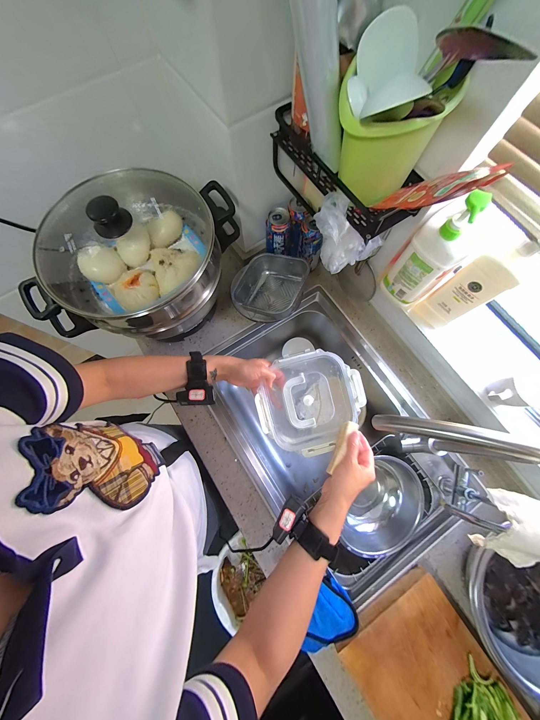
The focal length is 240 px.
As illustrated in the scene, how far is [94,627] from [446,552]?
2.245 feet

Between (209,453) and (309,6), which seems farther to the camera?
(209,453)

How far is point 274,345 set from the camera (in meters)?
0.855

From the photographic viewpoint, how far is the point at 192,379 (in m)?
0.461

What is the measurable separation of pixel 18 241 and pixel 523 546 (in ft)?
3.406

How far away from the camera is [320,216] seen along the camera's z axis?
0.408m

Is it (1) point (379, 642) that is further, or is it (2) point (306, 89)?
(1) point (379, 642)

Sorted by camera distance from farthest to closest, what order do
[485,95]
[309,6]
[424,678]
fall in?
[424,678] > [485,95] > [309,6]

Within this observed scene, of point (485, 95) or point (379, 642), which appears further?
point (379, 642)

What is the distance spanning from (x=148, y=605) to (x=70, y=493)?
0.425 feet

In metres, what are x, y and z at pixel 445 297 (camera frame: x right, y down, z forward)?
(0.357, -0.127, 0.496)

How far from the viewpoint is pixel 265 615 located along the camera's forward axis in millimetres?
334

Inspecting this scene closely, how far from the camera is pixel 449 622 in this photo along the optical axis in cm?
48.4

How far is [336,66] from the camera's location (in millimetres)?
300

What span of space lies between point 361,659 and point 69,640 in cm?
57.7

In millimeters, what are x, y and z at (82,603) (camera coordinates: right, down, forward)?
(-148, 192, 193)

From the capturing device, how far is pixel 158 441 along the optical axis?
1.639 ft

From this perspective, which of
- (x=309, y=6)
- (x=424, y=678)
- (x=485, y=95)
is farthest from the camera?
(x=424, y=678)

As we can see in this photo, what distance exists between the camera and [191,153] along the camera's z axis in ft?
2.416

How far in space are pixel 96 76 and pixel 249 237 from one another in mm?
392

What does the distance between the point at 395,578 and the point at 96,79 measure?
1.166m

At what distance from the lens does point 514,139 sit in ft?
1.011

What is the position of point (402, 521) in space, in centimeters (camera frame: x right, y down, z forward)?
(31.6, 38.5, 58.0)
